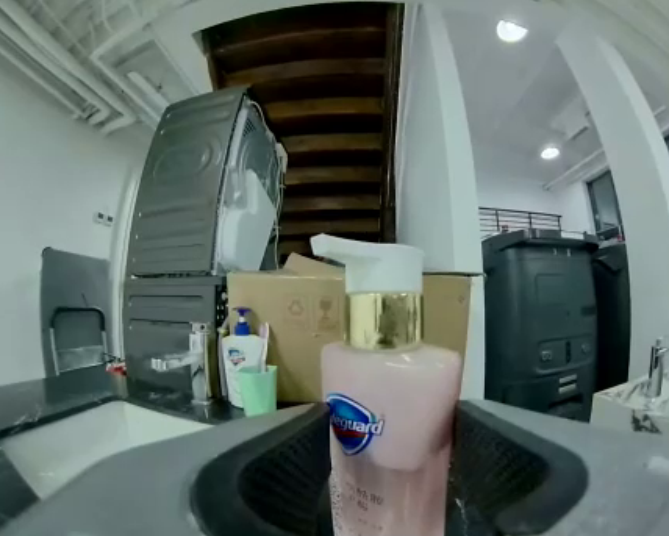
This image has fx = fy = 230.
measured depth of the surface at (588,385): 53.8 cm
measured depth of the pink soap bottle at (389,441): 8.6 cm
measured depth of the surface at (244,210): 96.6 cm
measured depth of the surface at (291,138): 183.4 cm
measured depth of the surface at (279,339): 47.2 cm
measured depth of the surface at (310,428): 9.2 cm
